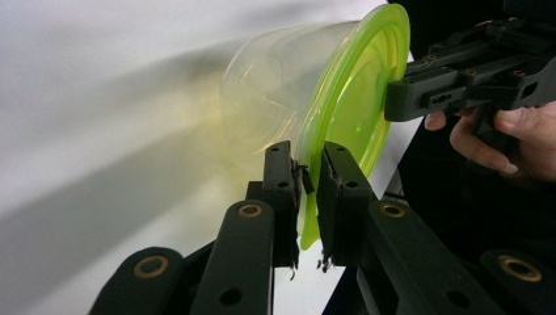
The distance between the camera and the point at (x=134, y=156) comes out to 132 mm.
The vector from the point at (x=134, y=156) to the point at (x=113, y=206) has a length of 24 mm.
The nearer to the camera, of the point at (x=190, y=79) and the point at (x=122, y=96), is the point at (x=122, y=96).
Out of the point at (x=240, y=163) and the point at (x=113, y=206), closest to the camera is the point at (x=113, y=206).
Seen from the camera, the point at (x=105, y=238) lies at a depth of 116 mm.
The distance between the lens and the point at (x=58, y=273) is 103 mm.
